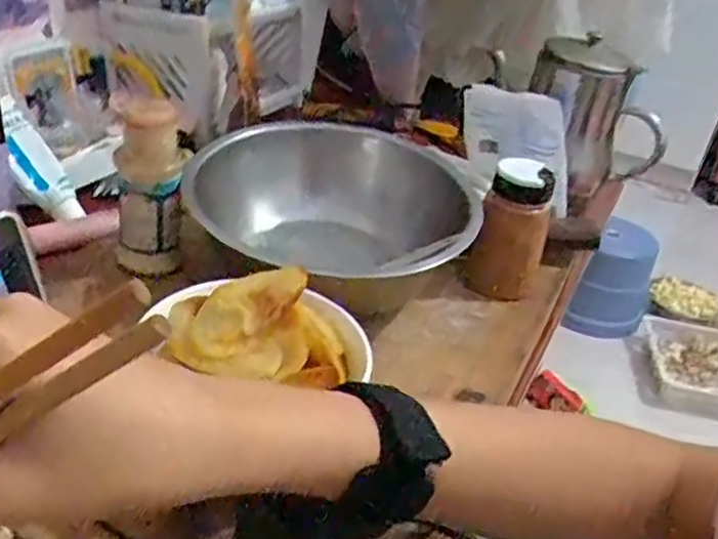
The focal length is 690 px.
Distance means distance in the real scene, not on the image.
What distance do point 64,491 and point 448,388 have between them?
0.997ft

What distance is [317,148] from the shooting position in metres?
0.581

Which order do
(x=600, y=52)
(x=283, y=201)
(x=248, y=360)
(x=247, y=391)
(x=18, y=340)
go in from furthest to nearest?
(x=600, y=52), (x=283, y=201), (x=248, y=360), (x=247, y=391), (x=18, y=340)

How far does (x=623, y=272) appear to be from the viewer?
1886 mm

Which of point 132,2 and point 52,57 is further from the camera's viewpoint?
point 132,2

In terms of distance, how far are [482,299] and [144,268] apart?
10.44 inches

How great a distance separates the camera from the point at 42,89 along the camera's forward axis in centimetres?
68.3

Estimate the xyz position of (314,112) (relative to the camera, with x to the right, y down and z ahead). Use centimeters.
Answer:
(-6.4, -22.8, 100.0)

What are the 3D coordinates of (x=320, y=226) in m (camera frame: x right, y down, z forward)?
(-0.034, -0.036, 0.592)

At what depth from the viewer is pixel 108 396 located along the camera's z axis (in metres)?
0.204

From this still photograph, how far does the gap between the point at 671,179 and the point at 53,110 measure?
223.3 cm

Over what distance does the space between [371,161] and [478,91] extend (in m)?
0.166

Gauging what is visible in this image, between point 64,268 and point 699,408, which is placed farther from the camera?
point 699,408

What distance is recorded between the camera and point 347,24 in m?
0.940

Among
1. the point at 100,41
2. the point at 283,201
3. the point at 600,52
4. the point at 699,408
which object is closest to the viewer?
the point at 283,201

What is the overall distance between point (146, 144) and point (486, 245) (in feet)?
0.886

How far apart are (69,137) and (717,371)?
1.678 metres

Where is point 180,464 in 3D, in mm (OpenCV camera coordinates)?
(-58, 64, 224)

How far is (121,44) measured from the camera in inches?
29.91

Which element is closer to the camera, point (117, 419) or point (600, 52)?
point (117, 419)

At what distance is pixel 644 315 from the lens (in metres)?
1.916

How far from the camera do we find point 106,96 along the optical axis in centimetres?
75.6

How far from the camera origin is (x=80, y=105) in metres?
0.735
